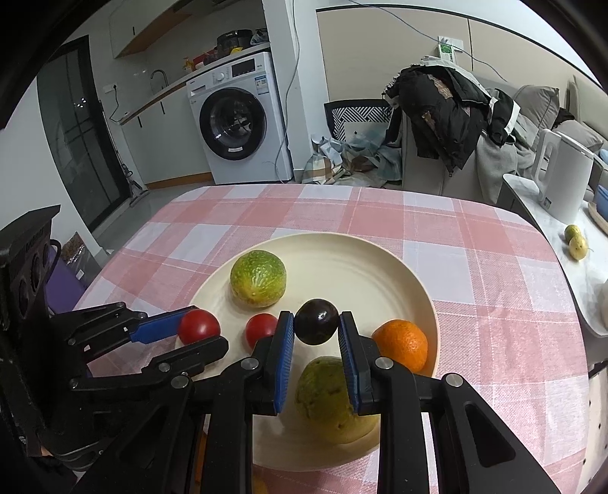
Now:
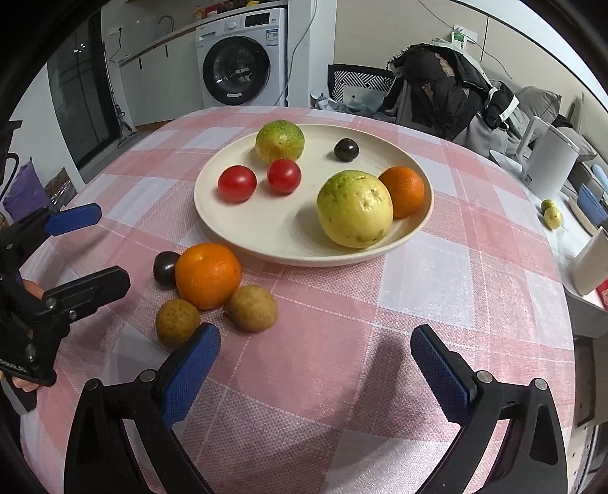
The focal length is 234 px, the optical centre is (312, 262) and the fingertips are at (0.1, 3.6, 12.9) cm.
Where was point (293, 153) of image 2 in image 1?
[272, 298]
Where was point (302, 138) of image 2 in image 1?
[281, 276]
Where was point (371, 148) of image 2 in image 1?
[368, 258]
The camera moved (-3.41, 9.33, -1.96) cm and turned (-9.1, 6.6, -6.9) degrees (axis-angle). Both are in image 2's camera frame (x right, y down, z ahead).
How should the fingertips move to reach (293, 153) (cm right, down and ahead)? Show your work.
Same point in image 1: (272, 298)
Lens distortion: too large to triangulate
Depth ≈ 19.3 cm
Right of the camera ≈ -1.7 cm
Down from the camera ≈ -9.8 cm
From the fingertips = (right, down, depth) − fingertips = (-1.7, -9.8, 19.3) − (0.1, 3.6, 12.9) = (-1.8, -13.4, 6.4) cm
Between the fingers? no
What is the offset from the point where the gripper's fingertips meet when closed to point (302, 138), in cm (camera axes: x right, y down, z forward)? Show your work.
Same point in image 1: (281, 276)
Lens distortion: too large to triangulate
Depth ≈ 19.3 cm
Right of the camera ≈ -0.9 cm
Down from the camera ≈ -11.3 cm
From the fingertips = (right, down, depth) − fingertips = (-0.9, -11.3, 19.3) − (0.1, 3.6, 12.9) = (-1.0, -14.9, 6.4) cm
Between the fingers? no
